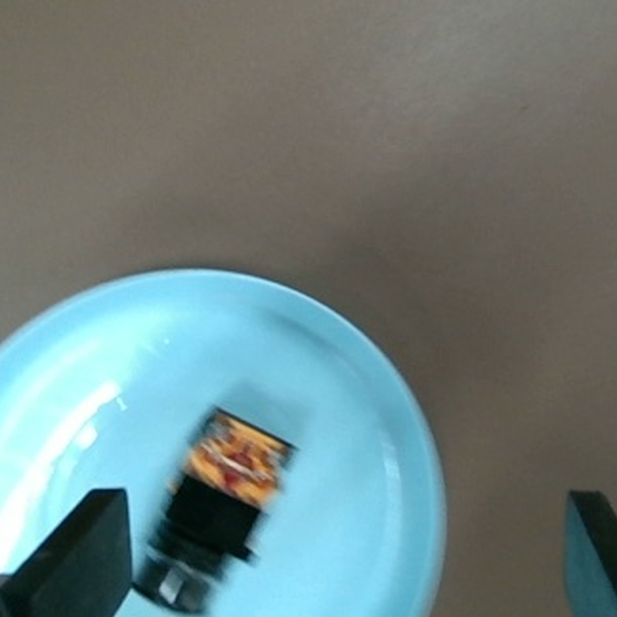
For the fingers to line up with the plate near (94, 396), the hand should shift 0.10 m left.
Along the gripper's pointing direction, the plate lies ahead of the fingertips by 0.11 m.
